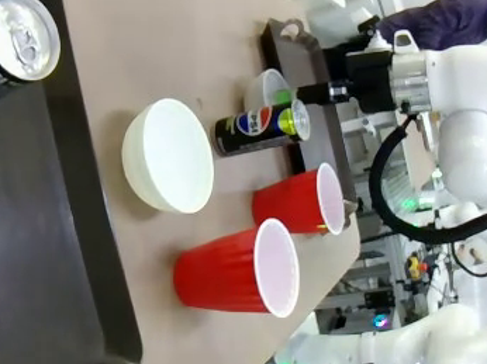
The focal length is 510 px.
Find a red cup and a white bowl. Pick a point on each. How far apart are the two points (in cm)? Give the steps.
Red cup: at (245, 271), depth: about 45.6 cm
White bowl: at (166, 152), depth: about 47.3 cm
Gap in the image plane: about 13.1 cm
Depth gap = 47.3 - 45.6 = 1.7 cm
Distance = sqrt(gap in the image plane^2 + depth gap^2) = sqrt(13.1^2 + 1.7^2) = 13.2 cm
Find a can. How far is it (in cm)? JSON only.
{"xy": [279, 124], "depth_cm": 59.2}
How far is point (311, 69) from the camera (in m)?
1.047
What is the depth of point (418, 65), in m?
0.637
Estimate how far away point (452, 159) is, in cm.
62.5
